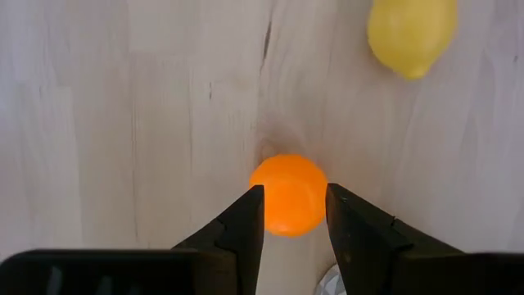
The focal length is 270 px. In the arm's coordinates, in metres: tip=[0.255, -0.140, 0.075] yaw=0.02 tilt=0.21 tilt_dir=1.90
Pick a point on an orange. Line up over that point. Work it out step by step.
Orange: at (288, 194)
Where the gripper would land: (287, 170)
Error right in the image ≈ 0.001 m
Error up in the image ≈ -0.012 m
Image right, in the arm's axes = (cos(yaw), sin(yaw)) = (cos(0.02), sin(0.02)) = (1.000, 0.020)
Image up, in the arm's axes = (-sin(yaw), cos(yaw)) = (-0.020, 1.000)
Move = error right · image right + error up · image up = 0.001 · (1.000, 0.020) + (-0.012) · (-0.020, 1.000) = (0.001, -0.012) m
Target = tip + move = (0.255, -0.140) + (0.001, -0.012) = (0.256, -0.152) m
Length of the move = √(0.001² + (-0.012)²) = 0.012 m
Lined up already (within 0.02 m)? 0.012 < 0.02, so yes
